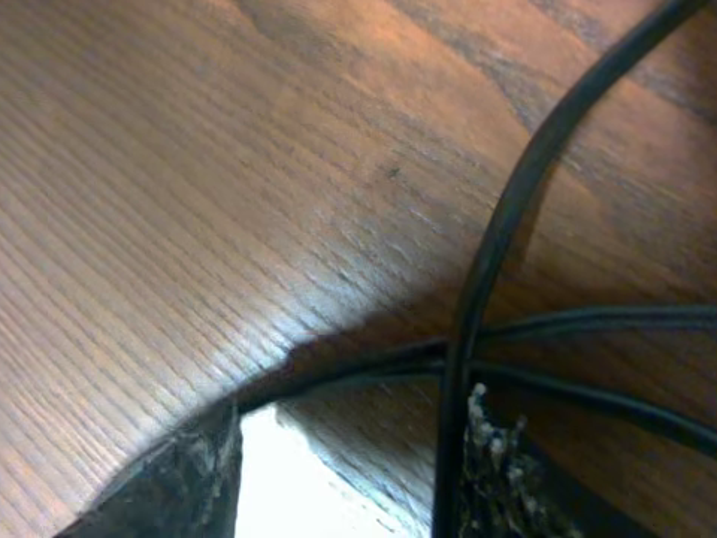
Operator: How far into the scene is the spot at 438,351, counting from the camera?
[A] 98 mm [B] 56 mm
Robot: [A]
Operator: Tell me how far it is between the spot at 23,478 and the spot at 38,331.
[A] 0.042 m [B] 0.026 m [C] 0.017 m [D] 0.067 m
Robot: [A]
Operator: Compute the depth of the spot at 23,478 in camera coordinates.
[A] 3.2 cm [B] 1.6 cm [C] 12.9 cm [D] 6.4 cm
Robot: [C]
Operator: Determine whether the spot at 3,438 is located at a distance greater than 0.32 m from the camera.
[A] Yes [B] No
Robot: [B]
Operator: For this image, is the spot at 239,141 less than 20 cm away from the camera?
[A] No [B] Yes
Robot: [B]
